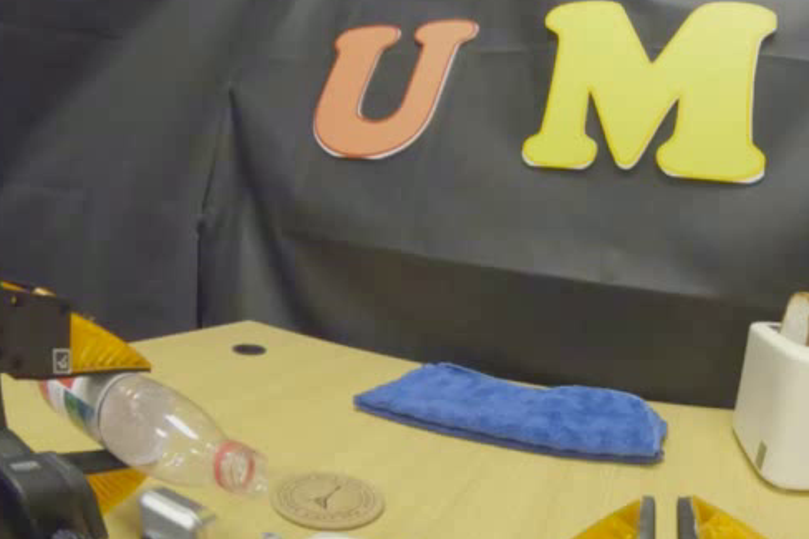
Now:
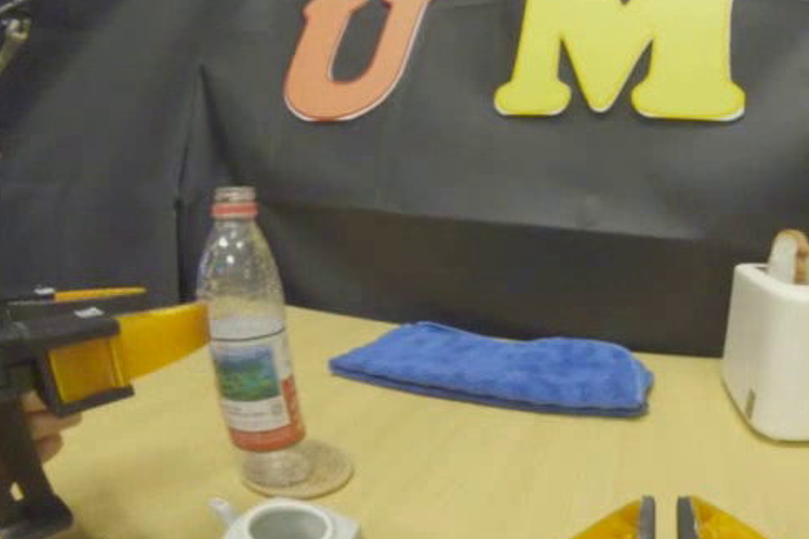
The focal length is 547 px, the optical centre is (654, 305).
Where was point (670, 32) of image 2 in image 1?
[695, 92]
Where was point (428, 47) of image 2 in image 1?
[458, 91]
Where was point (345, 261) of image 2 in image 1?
[369, 298]
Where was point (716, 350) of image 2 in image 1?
[729, 403]
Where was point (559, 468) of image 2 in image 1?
[580, 512]
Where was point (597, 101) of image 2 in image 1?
[623, 158]
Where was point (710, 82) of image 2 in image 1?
[732, 144]
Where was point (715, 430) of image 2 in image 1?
[726, 477]
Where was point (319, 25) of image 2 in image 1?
[350, 59]
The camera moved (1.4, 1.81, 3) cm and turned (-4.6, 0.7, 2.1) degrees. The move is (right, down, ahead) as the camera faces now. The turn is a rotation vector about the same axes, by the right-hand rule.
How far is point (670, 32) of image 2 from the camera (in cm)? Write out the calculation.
Match in image 1: (695, 92)
Lens distortion: too large to triangulate
Estimated depth: about 63.3 cm
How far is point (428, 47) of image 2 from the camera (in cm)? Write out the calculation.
Match in image 1: (458, 91)
Lens distortion: too large to triangulate
Estimated depth: about 70.9 cm
